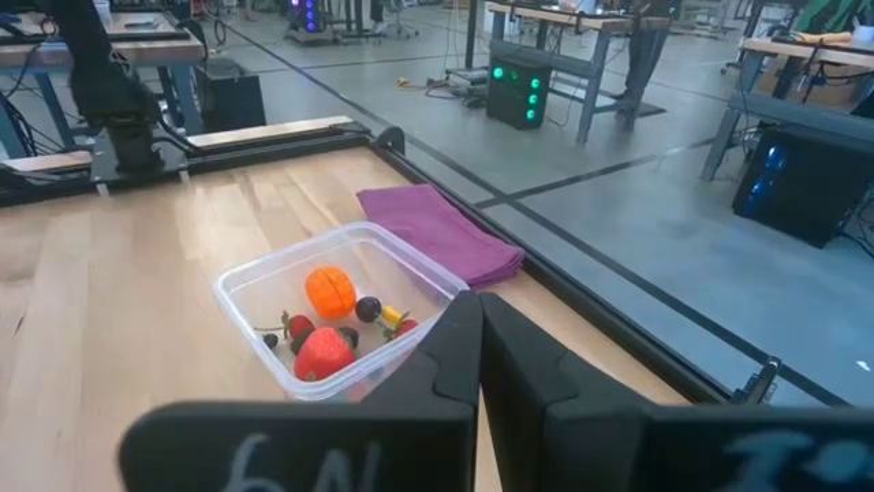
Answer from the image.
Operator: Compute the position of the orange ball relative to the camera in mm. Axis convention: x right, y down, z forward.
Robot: -98, 41, 414
